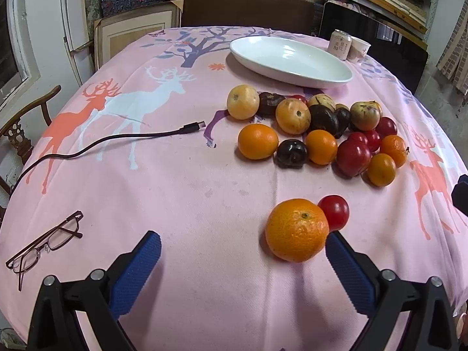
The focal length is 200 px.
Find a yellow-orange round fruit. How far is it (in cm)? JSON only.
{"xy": [258, 140], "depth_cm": 18.5}
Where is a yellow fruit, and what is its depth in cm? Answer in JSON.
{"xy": [244, 98], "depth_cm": 21.9}
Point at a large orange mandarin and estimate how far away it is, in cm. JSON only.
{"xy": [296, 229], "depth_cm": 12.3}
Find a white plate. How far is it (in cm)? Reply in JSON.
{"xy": [282, 59], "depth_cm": 37.5}
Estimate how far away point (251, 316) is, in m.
0.115
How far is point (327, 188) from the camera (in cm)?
19.0
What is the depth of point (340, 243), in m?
0.092
